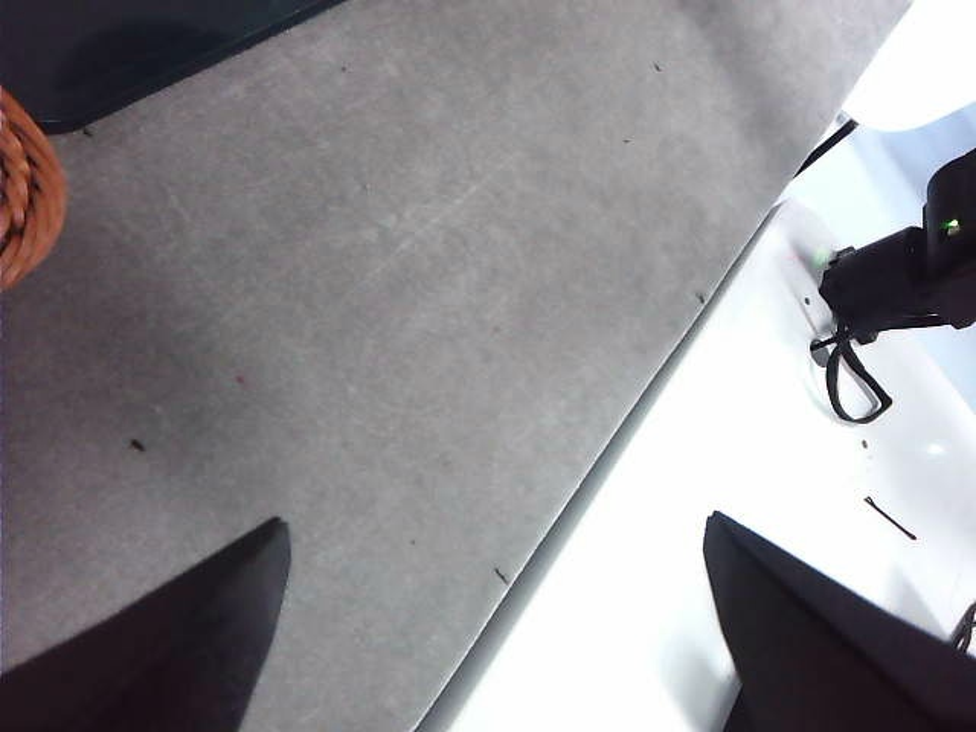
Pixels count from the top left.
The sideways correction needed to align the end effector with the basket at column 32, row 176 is thirteen centimetres left.
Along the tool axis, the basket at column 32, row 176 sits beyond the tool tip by ten centimetres.
